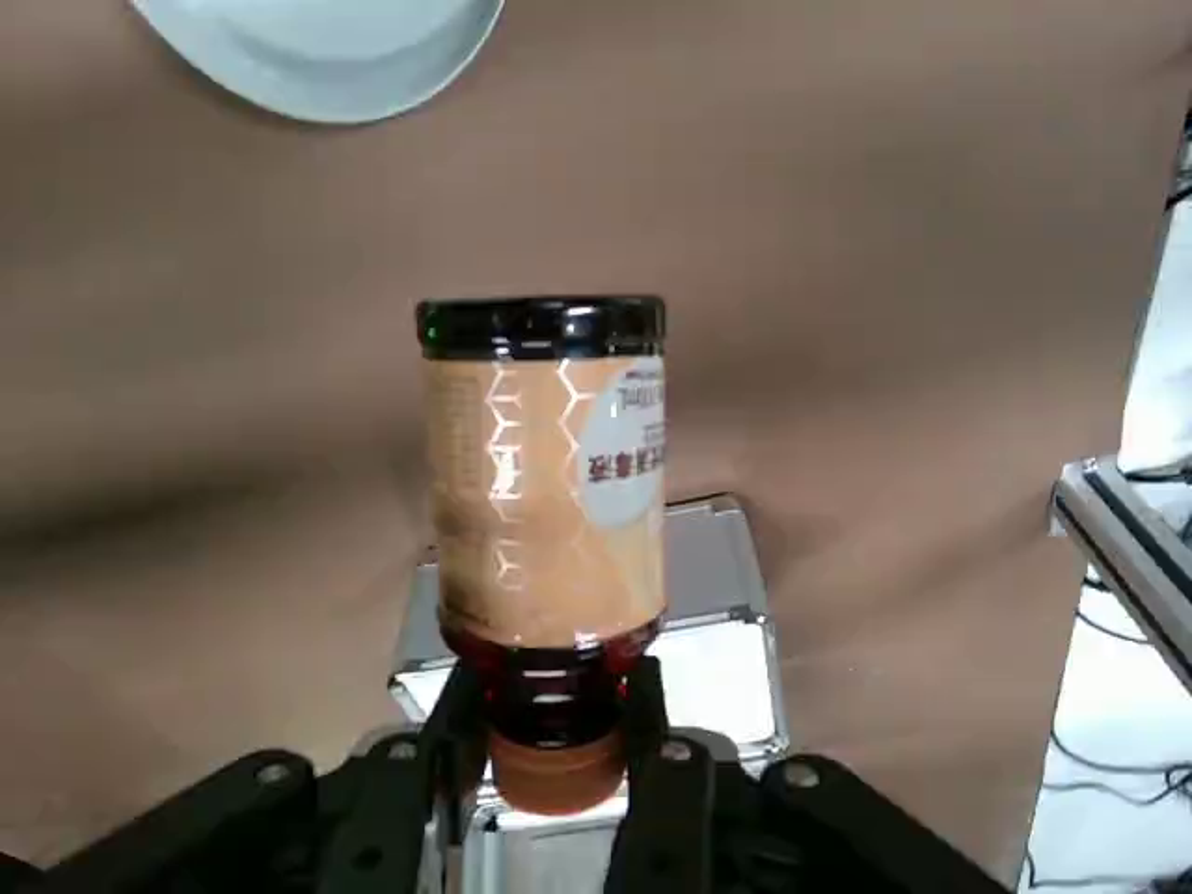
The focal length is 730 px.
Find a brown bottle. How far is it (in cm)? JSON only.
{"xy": [544, 386], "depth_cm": 11.1}
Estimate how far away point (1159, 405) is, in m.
0.493
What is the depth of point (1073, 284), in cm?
43.4
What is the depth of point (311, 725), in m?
0.705
